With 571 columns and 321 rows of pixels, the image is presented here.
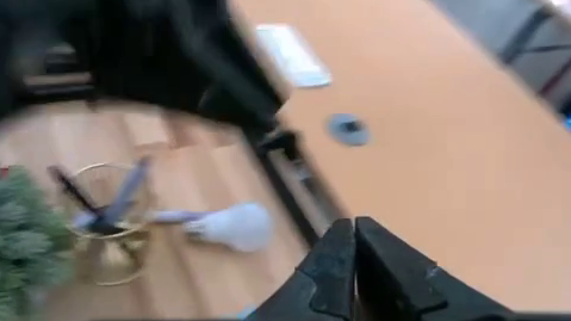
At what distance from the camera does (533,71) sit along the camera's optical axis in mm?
2325

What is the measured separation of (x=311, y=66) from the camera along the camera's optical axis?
29.52 inches

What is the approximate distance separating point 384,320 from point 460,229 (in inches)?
22.69

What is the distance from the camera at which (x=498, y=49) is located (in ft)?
7.527

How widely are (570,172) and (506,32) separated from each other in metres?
1.846

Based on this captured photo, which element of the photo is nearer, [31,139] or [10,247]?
[10,247]

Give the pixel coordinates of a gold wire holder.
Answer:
(115, 240)

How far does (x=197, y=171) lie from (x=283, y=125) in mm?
164

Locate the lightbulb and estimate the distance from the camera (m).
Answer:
(230,226), 0.473 m

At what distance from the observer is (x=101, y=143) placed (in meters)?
0.511

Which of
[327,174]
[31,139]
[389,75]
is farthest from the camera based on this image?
[389,75]

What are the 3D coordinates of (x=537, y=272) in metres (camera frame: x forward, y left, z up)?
(0.570, -0.393, -0.175)

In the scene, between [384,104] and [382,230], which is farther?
[384,104]

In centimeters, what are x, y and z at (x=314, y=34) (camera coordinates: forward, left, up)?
(83.5, -6.2, 26.9)

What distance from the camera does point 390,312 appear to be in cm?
7.0

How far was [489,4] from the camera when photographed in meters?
2.389

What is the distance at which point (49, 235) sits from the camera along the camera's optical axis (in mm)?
309

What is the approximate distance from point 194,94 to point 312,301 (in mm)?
137

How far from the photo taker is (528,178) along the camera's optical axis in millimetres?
726
